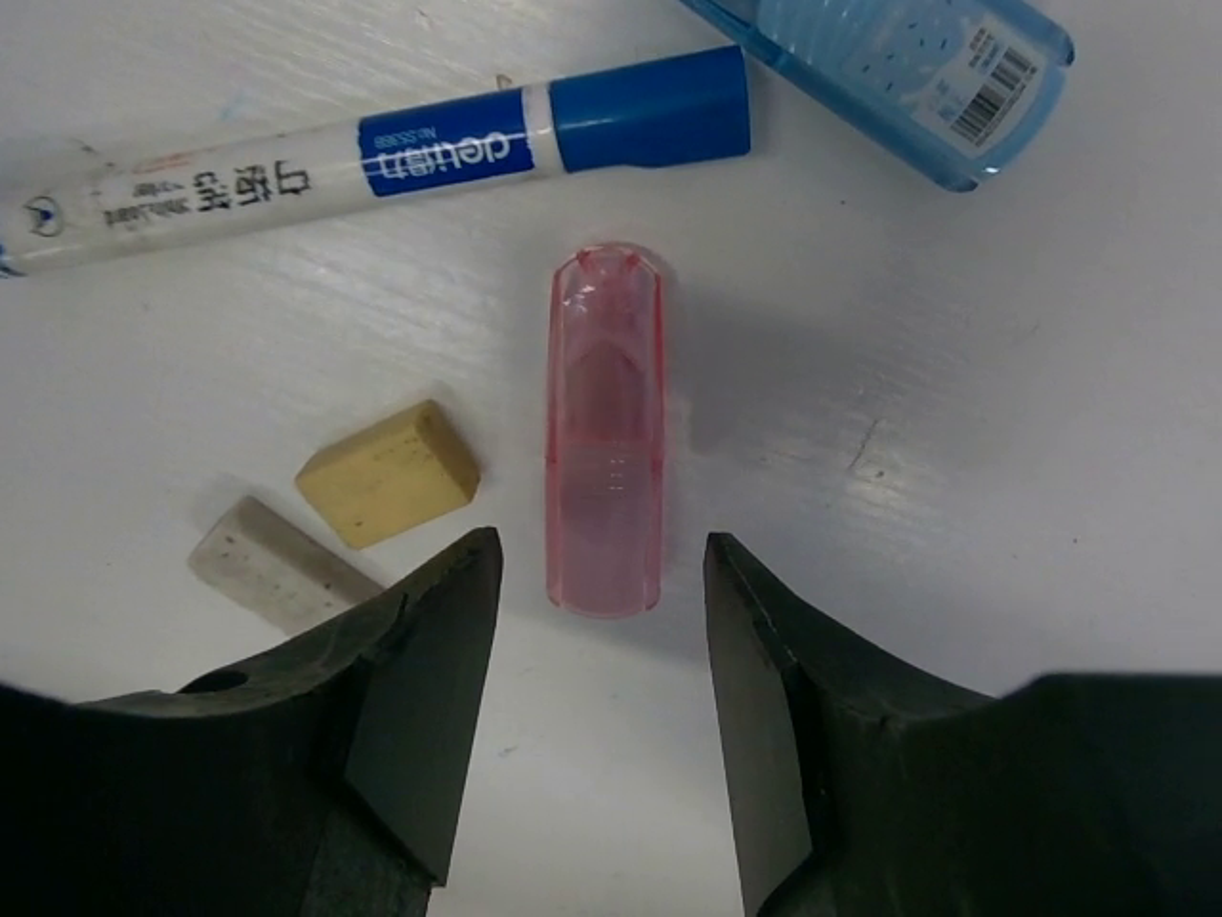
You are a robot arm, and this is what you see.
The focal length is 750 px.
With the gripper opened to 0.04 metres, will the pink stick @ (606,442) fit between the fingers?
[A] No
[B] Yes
[B]
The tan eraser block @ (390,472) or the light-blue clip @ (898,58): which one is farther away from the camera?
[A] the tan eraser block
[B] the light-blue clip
[A]
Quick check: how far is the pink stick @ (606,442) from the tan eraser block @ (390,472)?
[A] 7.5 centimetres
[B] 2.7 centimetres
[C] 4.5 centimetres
[C]
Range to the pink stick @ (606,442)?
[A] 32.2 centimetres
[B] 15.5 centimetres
[B]
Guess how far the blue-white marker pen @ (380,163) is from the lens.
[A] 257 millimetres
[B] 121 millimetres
[B]
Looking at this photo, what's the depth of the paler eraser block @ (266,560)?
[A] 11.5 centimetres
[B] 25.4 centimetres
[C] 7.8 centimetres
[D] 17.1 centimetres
[D]
